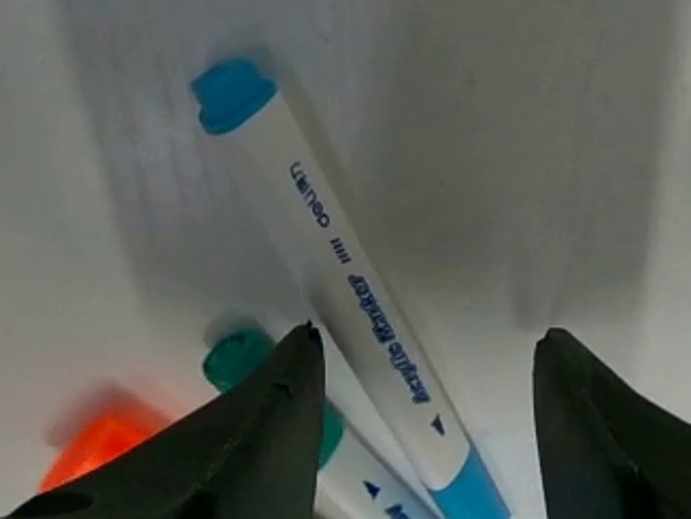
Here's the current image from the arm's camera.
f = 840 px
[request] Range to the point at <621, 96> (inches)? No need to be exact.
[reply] 5 in
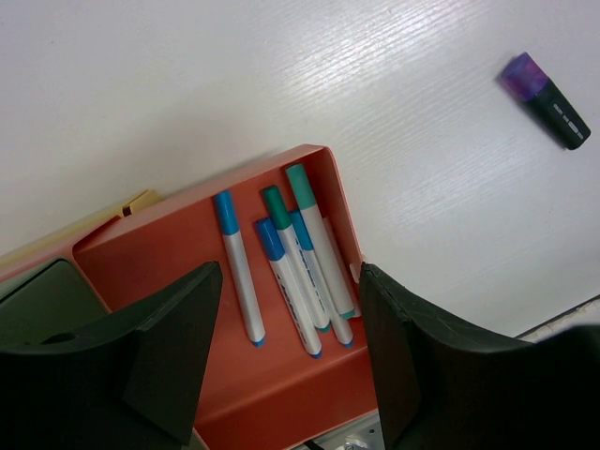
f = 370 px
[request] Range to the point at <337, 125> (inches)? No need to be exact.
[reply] 13 in
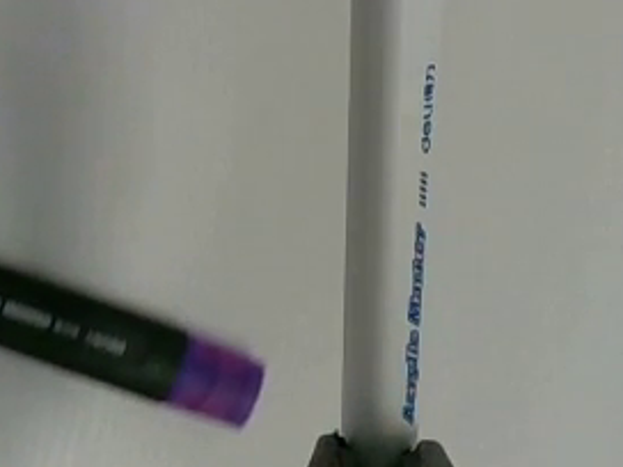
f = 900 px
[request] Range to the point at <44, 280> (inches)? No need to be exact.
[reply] 12 in
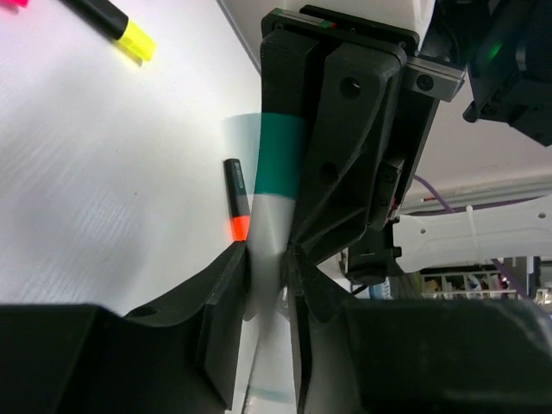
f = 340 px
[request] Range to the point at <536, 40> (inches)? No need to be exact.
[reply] 6 in
